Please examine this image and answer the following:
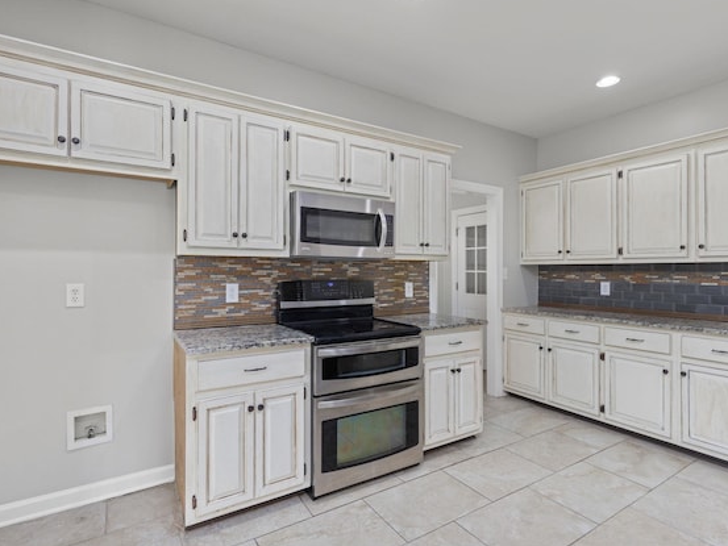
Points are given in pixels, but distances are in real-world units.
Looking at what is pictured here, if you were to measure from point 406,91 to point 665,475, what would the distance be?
3288 millimetres

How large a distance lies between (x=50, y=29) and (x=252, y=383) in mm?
2163

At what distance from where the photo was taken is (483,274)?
4.75m

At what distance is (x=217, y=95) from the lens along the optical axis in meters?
2.20

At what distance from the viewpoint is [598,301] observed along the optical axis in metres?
3.90

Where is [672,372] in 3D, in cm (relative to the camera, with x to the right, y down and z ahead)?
(220, 72, 291)

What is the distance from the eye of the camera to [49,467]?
2091 millimetres

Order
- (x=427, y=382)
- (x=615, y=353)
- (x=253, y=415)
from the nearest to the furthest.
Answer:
1. (x=253, y=415)
2. (x=427, y=382)
3. (x=615, y=353)

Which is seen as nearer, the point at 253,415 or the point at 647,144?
the point at 253,415

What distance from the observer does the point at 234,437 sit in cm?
201

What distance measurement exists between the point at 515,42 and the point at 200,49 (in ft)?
6.67

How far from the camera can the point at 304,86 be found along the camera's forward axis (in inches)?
115

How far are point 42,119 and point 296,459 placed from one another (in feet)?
6.90

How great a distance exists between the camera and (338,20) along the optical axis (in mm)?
2359

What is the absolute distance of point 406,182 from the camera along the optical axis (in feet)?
9.66

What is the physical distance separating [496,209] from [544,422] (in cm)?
205

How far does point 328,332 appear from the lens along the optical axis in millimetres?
2412

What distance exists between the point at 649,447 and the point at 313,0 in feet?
12.3

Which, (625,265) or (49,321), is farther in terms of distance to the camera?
(625,265)

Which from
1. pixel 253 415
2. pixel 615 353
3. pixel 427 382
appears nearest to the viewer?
pixel 253 415

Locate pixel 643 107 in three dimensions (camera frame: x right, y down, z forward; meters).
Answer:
(2.48, -1.48, 3.60)

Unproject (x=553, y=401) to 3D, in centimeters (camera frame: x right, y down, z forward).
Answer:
(172, 118, 367)

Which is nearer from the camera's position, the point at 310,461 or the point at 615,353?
the point at 310,461
